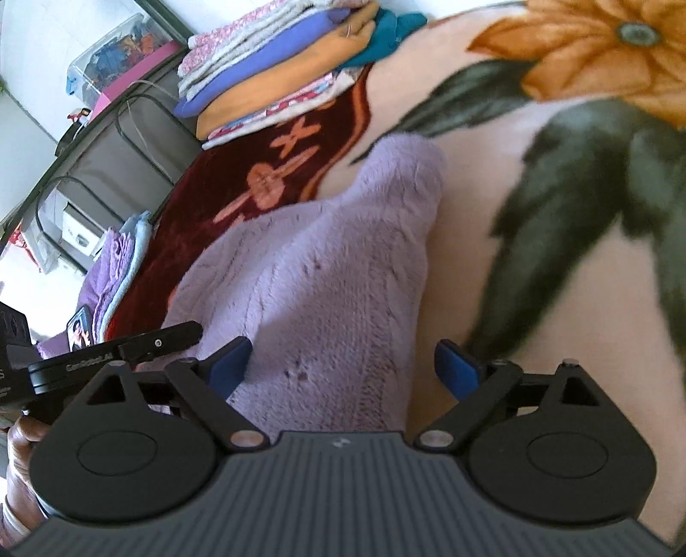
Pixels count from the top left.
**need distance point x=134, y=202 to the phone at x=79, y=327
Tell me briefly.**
Straight line: 0.32 meters.

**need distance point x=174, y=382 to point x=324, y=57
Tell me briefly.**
Straight line: 0.53 meters.

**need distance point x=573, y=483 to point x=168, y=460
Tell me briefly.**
Straight line: 0.07 meters.

